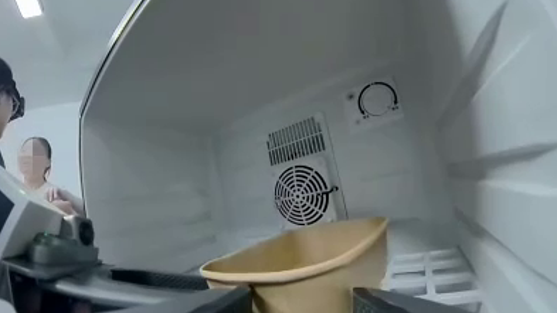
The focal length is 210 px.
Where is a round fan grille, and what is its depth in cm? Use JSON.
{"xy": [299, 193], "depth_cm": 27.5}
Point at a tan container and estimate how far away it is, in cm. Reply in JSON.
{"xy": [302, 275], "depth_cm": 9.4}
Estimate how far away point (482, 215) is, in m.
0.10
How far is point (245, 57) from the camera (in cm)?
18.2
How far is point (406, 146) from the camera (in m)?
0.22
